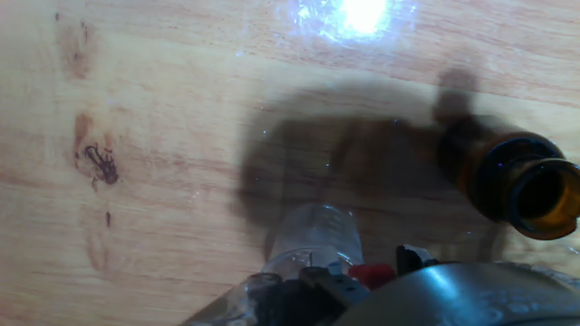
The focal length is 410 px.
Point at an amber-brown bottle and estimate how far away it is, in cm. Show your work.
Position in the image: (506, 167)
Endpoints: (492, 219), (532, 133)
Span in pixels = √((532 − 492)² + (219 − 133)²) = 95 px
True span ≈ 5.2 cm
Depth = focal length × true span / span in pixels = 410 × 5.2 / 95 = 22.4 cm
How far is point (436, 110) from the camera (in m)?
0.296
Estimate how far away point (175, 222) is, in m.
0.333
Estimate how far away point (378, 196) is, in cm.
31.6
